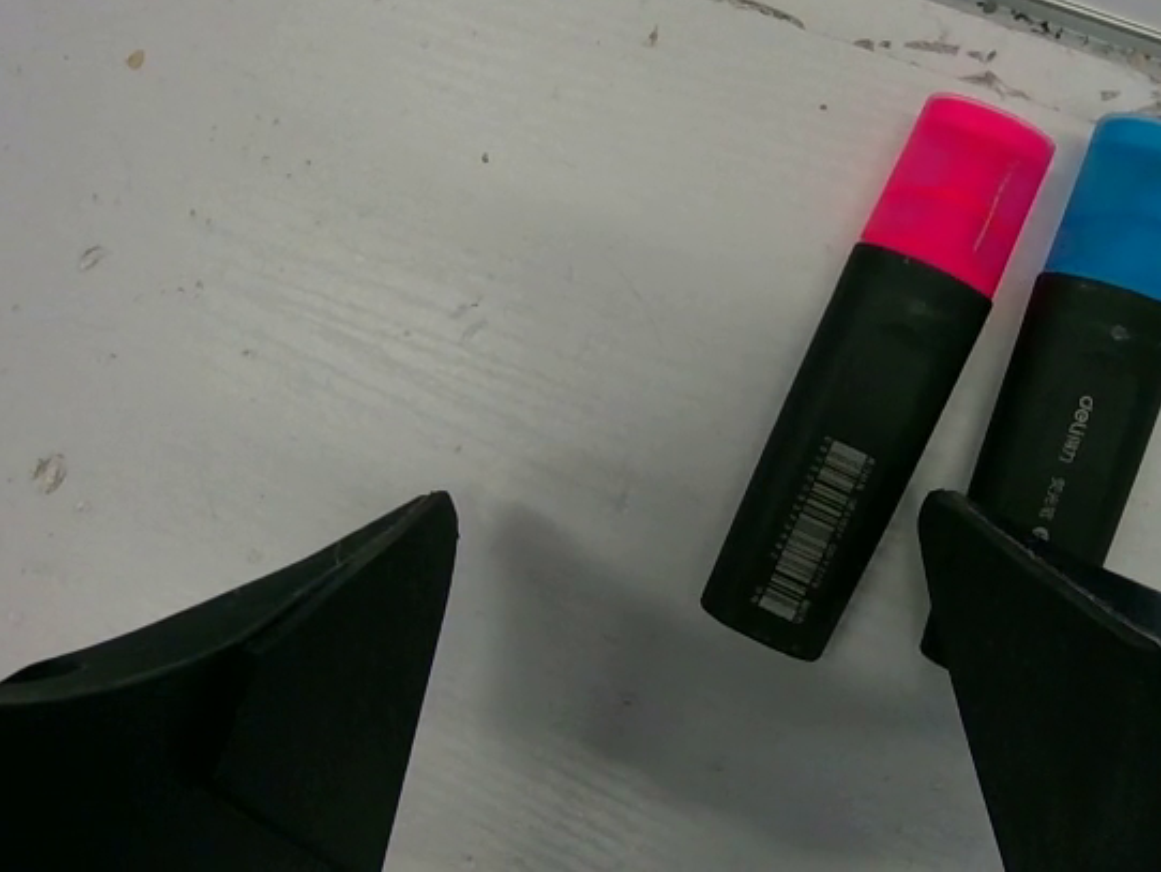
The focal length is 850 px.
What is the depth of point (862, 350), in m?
0.149
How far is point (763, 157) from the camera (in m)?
0.170
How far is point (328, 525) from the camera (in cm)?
16.7
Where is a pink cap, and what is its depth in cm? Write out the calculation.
Position in the image: (960, 191)
Edge pixels: (899, 161), (1025, 217)
Apparent span = sqrt((1025 - 899)^2 + (217 - 161)^2) = 138 px
Actual span ≈ 2.5 cm
Distance = focal length * actual span / apparent span = 850 * 2.5 / 138 = 15.4 cm
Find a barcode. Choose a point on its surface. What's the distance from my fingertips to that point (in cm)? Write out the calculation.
Where the fingertips would meet: pixel (686, 472), depth ≈ 14.9 cm
Barcode: pixel (827, 506), depth ≈ 14.8 cm
Forward = object depth - fingertip depth = 14.8 - 14.9 = -0.1 cm
Right of the fingertips ≈ 2.5 cm
Down from the fingertips ≈ 0.6 cm
Total distance = sqrt(forward^2 + right^2 + down^2) = sqrt((-0.1)^2 + 2.5^2 + 0.6^2) = 2.6 cm
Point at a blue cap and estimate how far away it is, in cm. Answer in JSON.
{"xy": [1151, 191], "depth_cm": 14.9}
